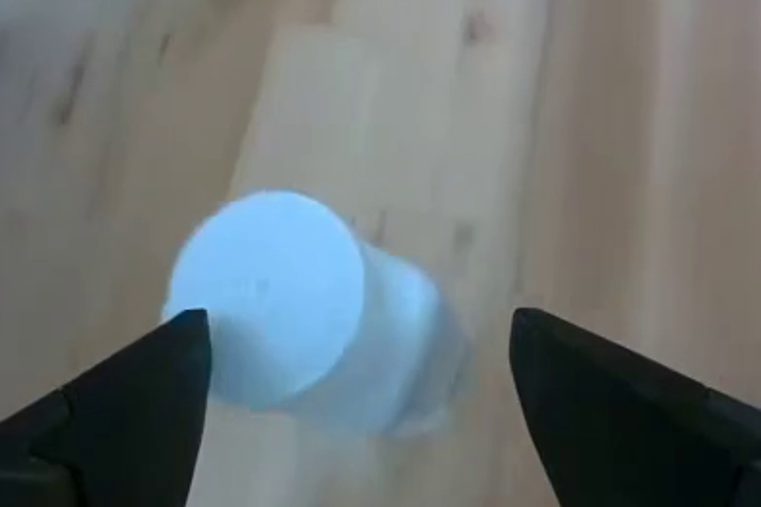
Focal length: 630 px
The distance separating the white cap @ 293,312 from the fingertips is 1.3 cm.
